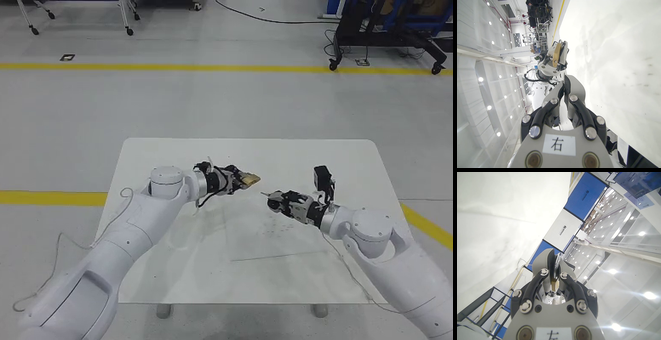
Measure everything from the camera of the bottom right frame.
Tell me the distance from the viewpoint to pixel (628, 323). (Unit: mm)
3022 mm
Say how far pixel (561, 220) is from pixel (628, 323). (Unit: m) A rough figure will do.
5.45 m
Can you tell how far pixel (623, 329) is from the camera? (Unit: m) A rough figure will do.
3.10 m
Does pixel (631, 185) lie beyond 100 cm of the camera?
Yes
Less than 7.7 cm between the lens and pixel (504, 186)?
No
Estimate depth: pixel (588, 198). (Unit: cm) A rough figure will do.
266 cm
